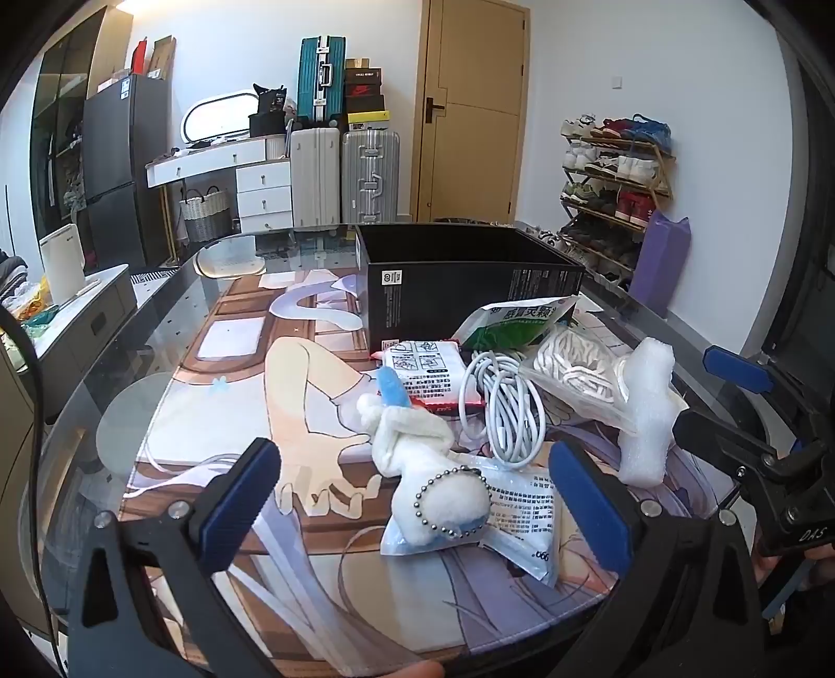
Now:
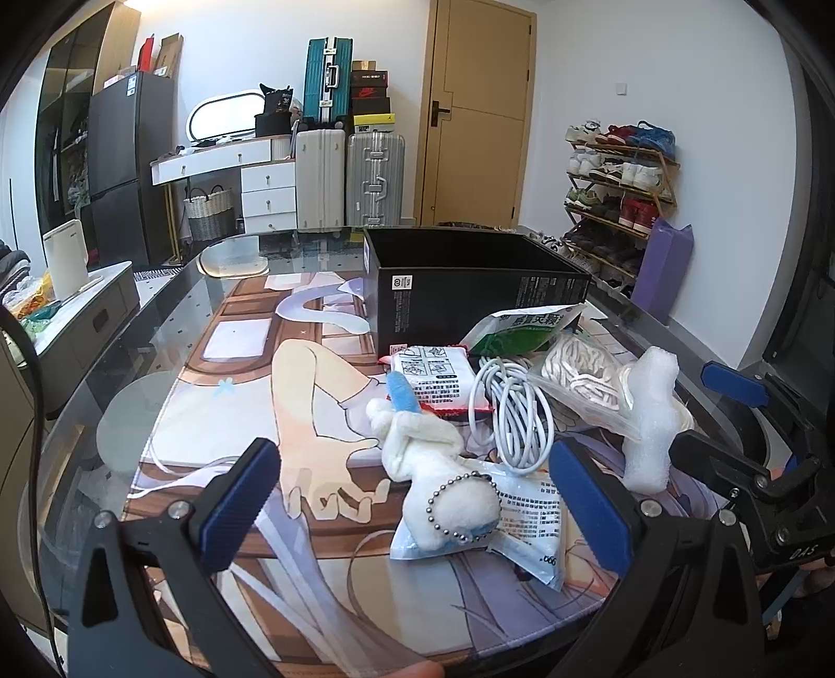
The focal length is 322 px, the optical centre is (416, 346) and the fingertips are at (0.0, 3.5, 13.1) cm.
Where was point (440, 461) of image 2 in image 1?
[429, 456]
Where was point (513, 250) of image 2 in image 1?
[504, 243]
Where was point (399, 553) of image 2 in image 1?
[390, 549]
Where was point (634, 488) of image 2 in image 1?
[630, 481]
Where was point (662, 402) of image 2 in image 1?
[658, 394]
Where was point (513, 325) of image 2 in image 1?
[505, 318]
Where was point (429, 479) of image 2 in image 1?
[418, 474]
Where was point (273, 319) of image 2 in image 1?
[267, 318]
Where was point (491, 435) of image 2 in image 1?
[483, 429]
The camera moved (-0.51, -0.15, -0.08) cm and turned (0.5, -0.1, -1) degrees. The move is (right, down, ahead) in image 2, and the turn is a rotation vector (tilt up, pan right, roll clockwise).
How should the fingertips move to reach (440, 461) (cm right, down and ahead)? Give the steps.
In image 1: (429, 456)
Lens distortion: small
With the camera's turn undone = (429, 456) rotated by (-0.5, 0.1, 1) degrees = (428, 459)
Shift in x = 428 − 440 = -12 px
Pixels from centre = 428 − 416 = 12 px
Depth = (focal length × move right − pixels from centre × move ahead) ÷ shift = (322 × (-0.51) − 12 × (-0.08)) ÷ (-12) = (-164.22 − (-0.96)) ÷ (-12) = -163.26 ÷ (-12) = 13.6 cm
Right of the camera ≈ 1.1 cm
Down from the camera ≈ 5.1 cm
Offset = (right, down, depth) − fingertips = (1.1, 5.1, 13.6) − (0.0, 3.5, 13.1) = (1.1, 1.6, 0.5) cm
Is that point where the fingertips would close? maybe
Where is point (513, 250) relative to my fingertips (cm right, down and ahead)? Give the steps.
In image 1: (504, 243)
Lens distortion: small
With the camera's turn undone = (504, 243) rotated by (-0.5, 0.1, 1) degrees = (506, 248)
Shift in x = 506 − 513 = -7 px, too small to triangulate
Estimated depth ≈ 33.0 cm
Right of the camera ≈ 10.7 cm
Down from the camera ≈ -10.6 cm
Offset = (right, down, depth) − fingertips = (10.7, -10.6, 33.0) − (0.0, 3.5, 13.1) = (10.7, -14.1, 19.9) cm
Is that point where the fingertips would close? no
